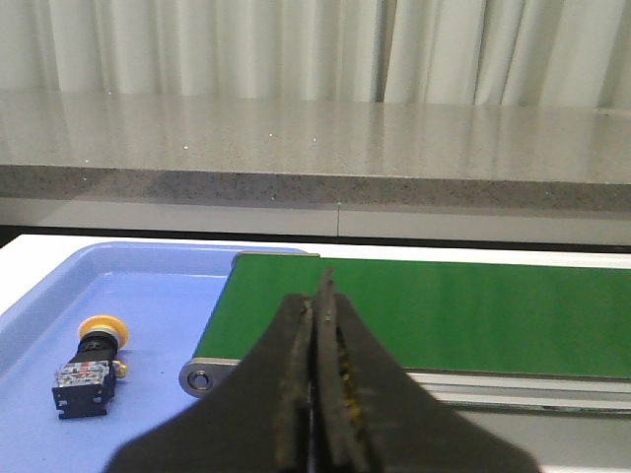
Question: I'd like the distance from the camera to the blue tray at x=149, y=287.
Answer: approx. 515 mm

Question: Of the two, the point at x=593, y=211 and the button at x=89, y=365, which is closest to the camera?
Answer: the button at x=89, y=365

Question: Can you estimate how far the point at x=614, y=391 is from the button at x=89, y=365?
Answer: approx. 353 mm

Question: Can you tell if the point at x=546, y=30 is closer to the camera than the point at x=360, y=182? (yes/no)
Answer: no

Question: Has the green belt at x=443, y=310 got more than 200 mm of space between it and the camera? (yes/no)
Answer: yes

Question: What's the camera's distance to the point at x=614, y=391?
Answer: approx. 301 mm

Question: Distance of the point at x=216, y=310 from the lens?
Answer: approx. 360 mm

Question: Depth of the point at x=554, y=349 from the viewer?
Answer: approx. 324 mm

